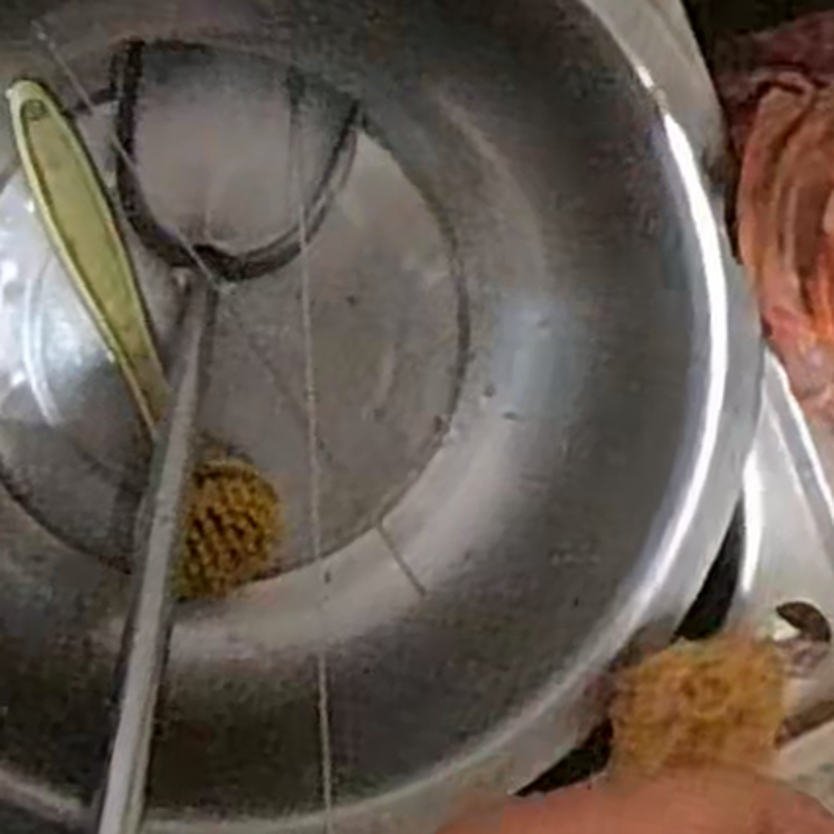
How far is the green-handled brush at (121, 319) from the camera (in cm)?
53.4
